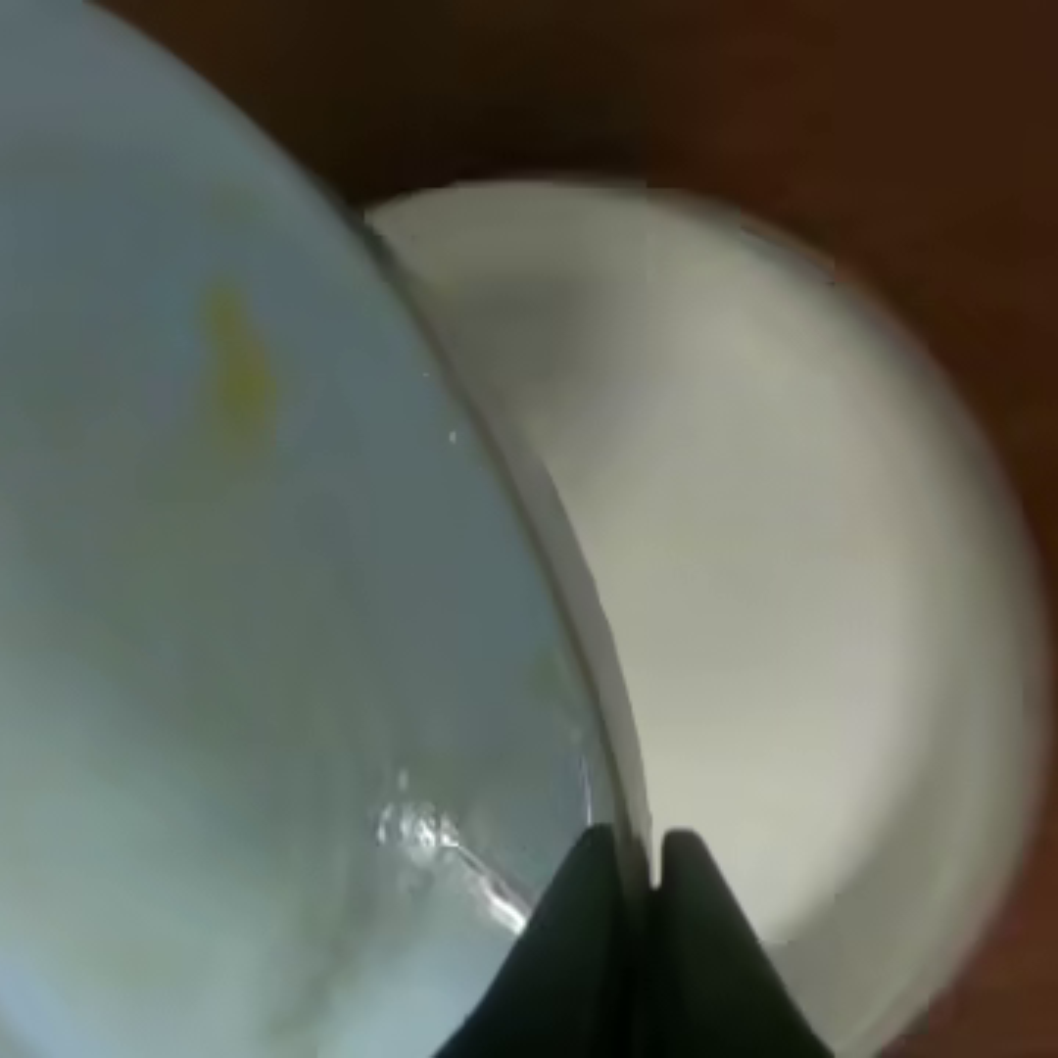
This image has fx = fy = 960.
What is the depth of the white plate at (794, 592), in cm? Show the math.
Real size ≈ 16.8 cm
Edge pixels: (609, 186), (966, 950)
Size in pixels = √((966 − 609)² + (950 − 186)²) = 843 px
Distance from the camera = focal length × real size ÷ size in pixels = 960 × 16.8 ÷ 843 = 19.1 cm
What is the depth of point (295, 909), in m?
0.122
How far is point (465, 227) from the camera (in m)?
0.199
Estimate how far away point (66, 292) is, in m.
0.113
